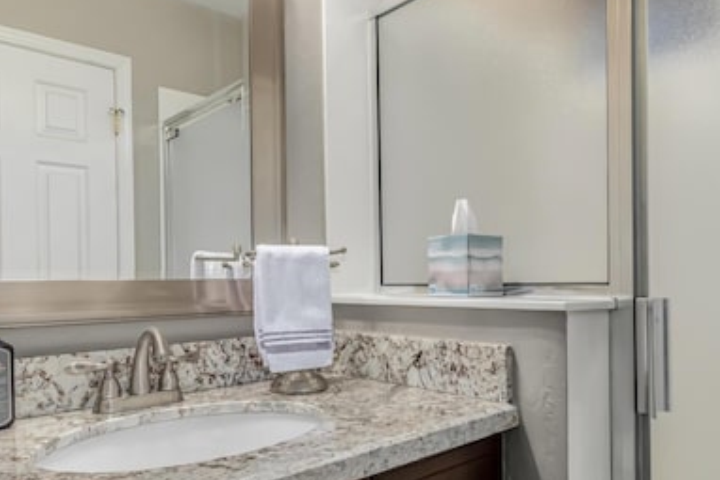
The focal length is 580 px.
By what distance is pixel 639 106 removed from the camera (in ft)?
3.49

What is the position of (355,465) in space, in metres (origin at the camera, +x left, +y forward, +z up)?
(0.00, 0.74, -0.30)

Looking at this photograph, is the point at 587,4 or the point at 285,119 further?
the point at 285,119

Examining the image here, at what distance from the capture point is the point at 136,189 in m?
1.18

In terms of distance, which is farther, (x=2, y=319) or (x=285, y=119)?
(x=285, y=119)

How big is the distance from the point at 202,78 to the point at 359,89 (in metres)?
0.44

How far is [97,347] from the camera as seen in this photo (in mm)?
1106

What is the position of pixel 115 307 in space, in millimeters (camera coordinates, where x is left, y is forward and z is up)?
(455, 1125, -132)

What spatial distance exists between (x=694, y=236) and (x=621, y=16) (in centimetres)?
43

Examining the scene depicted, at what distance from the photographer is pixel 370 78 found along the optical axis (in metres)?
1.61

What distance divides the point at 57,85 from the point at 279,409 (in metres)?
0.71

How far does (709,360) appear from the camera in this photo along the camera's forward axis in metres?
1.00

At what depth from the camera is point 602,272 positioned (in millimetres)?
1070

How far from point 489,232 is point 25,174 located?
90 cm

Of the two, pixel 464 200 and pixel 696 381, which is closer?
pixel 696 381

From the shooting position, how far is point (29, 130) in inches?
42.4

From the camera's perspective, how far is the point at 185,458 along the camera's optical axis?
99 centimetres

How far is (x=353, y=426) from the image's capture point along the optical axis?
0.88 metres

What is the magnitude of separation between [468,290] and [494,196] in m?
0.26

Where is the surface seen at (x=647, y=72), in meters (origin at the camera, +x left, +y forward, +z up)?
(-0.54, 1.06, 0.31)

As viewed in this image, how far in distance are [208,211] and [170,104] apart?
0.74 ft
